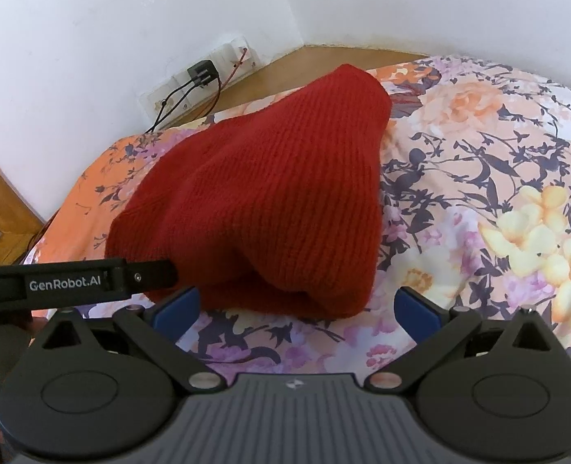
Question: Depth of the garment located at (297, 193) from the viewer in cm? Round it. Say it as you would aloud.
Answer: Seventeen centimetres

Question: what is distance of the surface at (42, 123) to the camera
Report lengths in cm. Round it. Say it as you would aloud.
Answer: Forty-five centimetres

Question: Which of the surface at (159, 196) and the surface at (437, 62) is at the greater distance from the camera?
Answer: The surface at (437, 62)

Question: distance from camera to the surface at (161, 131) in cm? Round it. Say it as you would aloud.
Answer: Fifty-three centimetres

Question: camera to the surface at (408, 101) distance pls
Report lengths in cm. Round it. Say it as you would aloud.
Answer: Thirty-six centimetres

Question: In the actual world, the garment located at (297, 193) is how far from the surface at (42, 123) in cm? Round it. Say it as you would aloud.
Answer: Sixty centimetres

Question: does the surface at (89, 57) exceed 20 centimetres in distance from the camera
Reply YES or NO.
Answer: YES

